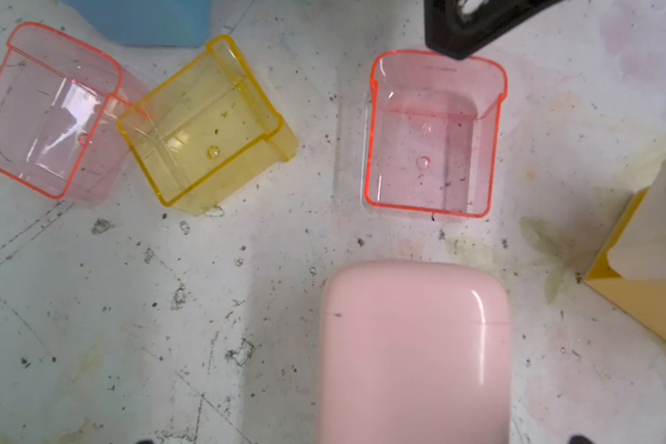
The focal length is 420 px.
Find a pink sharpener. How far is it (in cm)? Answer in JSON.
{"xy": [413, 437], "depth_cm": 10.7}
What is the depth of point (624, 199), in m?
0.192
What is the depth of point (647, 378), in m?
0.181
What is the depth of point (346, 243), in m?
0.194
